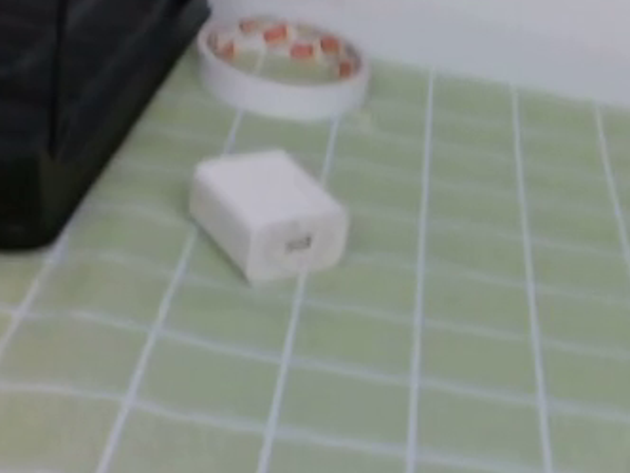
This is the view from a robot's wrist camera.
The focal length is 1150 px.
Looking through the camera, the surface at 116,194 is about 0.517 metres away.
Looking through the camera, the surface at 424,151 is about 0.606 metres away.
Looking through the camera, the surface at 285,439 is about 0.393 metres away.
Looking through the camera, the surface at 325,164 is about 0.576 metres away.
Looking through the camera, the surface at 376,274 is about 0.494 metres away.
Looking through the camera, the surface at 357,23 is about 0.695 metres away.
